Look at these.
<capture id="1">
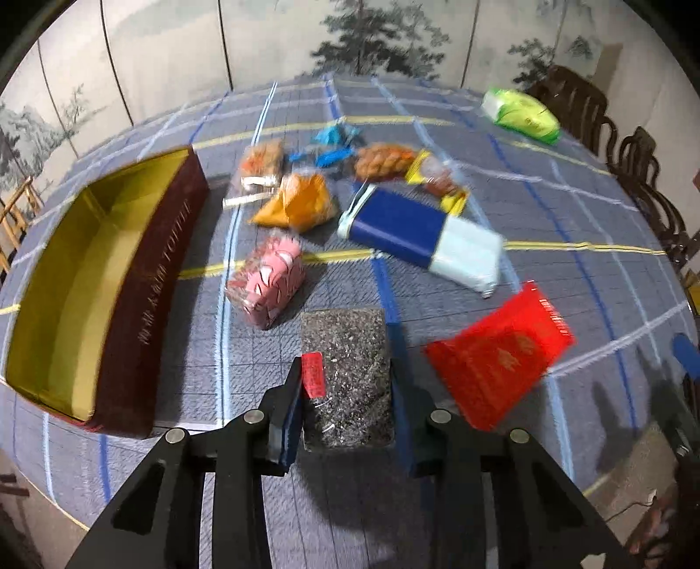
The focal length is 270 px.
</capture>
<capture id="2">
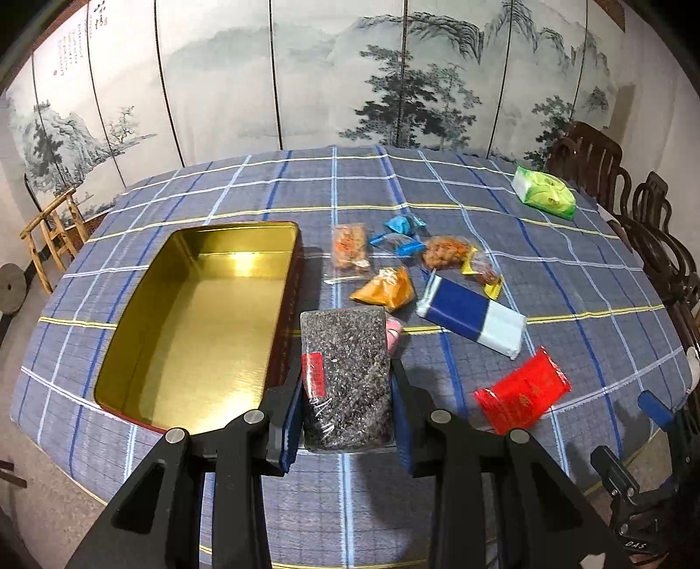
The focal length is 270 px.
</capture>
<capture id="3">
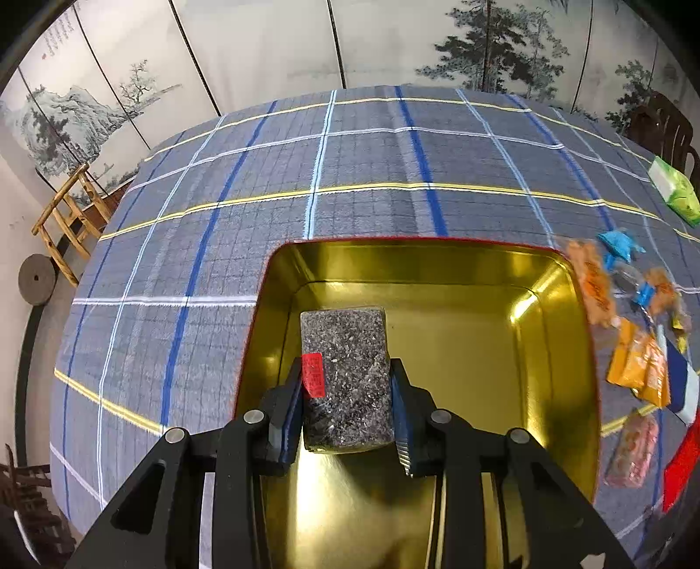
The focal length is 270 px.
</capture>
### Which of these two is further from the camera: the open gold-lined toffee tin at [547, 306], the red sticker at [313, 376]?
Between the open gold-lined toffee tin at [547, 306] and the red sticker at [313, 376], the one lying at greater depth is the open gold-lined toffee tin.

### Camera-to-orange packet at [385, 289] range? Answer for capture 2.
The orange packet at [385, 289] lies at roughly 25.1 centimetres from the camera.

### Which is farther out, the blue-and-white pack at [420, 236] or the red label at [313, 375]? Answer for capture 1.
Between the blue-and-white pack at [420, 236] and the red label at [313, 375], the greater distance from the camera belongs to the blue-and-white pack.

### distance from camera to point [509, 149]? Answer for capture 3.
The camera is separated from point [509, 149] by 23.8 centimetres.

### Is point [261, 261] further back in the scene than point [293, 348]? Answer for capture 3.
Yes

